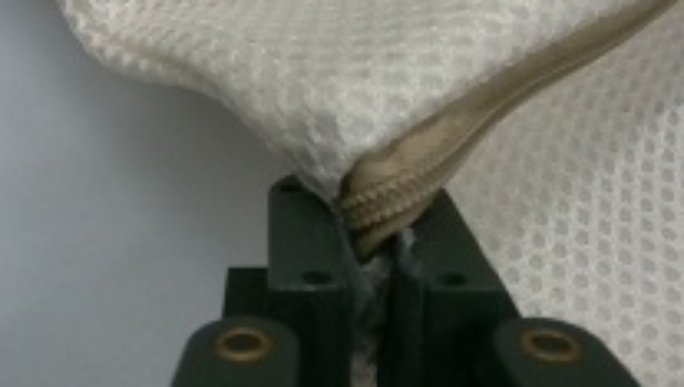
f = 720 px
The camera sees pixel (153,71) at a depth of 108 mm.
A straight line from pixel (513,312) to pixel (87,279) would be 97 mm long.
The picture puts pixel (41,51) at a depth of 174 mm.
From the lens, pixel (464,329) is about 77 mm away.
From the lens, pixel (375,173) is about 90 mm away.
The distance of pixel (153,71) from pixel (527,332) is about 67 mm.
